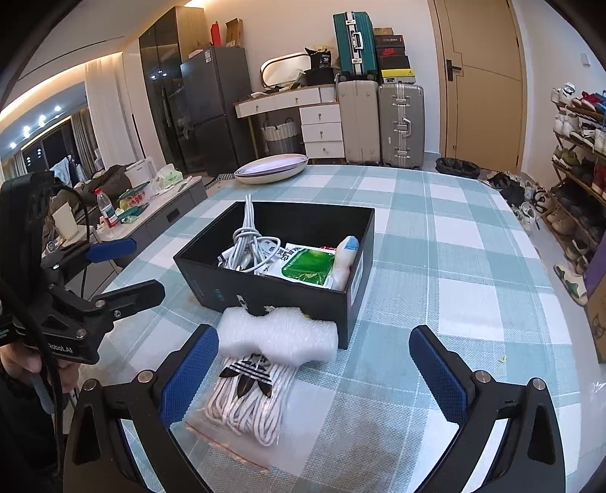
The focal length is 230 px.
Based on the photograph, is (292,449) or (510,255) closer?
(292,449)

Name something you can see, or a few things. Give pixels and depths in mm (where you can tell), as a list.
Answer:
- coiled white cable (246, 243)
- white foam sheet (280, 334): 152 mm
- blue cap (353, 243)
- green packet (307, 266): 208 mm
- black box (273, 296): 178 mm

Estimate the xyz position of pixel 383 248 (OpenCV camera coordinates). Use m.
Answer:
(0.089, -0.018, 0.293)

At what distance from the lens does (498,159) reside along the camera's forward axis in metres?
1.593

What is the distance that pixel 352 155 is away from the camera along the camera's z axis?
5.790 feet

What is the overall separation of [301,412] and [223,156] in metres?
2.488

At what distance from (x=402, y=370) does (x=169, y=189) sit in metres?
1.288

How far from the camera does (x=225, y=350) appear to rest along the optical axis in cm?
16.2

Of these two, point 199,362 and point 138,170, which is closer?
point 199,362

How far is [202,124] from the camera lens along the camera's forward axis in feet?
6.264

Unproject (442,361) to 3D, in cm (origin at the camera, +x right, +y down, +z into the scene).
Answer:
(4.9, 3.8, 7.4)

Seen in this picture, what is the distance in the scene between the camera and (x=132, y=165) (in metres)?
0.993

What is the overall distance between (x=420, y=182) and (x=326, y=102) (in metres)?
1.545

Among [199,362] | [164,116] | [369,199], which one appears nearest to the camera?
[199,362]

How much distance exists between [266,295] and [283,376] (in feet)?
0.212

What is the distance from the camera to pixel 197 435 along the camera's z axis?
13.5 cm

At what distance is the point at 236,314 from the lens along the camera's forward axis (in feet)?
0.572

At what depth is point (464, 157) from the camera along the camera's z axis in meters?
1.763
